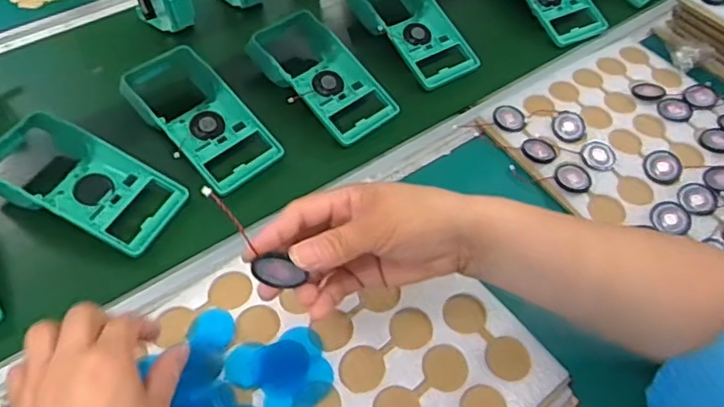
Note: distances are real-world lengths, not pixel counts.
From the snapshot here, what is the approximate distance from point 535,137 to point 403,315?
249 mm

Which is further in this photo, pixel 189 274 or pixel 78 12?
pixel 78 12

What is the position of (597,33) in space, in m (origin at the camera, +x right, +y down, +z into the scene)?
(0.307, -0.221, 0.714)

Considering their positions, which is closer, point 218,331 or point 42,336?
point 42,336

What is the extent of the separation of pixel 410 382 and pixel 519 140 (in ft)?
0.914

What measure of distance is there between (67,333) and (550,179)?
0.421 metres

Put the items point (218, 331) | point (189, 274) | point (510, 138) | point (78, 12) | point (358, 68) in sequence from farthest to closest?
point (78, 12)
point (358, 68)
point (510, 138)
point (189, 274)
point (218, 331)

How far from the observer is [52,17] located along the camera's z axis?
0.765 meters

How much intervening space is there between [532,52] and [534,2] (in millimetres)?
70

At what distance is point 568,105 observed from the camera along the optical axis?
24.33 inches

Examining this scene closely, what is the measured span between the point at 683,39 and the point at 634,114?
16.2 cm

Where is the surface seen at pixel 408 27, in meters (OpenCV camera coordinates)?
(0.059, -0.218, 0.697)

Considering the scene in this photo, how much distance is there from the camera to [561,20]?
724mm

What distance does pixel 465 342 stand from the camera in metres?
0.450

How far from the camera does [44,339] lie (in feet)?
1.158

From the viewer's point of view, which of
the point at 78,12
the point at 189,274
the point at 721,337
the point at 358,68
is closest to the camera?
the point at 721,337

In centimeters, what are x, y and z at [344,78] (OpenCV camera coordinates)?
(-1.9, -14.5, 66.3)

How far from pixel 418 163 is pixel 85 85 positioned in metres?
0.415

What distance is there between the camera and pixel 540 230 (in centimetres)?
36.5

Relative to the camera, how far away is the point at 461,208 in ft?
1.183

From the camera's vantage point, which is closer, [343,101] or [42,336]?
[42,336]

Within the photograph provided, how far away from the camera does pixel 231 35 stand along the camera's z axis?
78.8 centimetres

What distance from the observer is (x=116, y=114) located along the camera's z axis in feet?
2.242
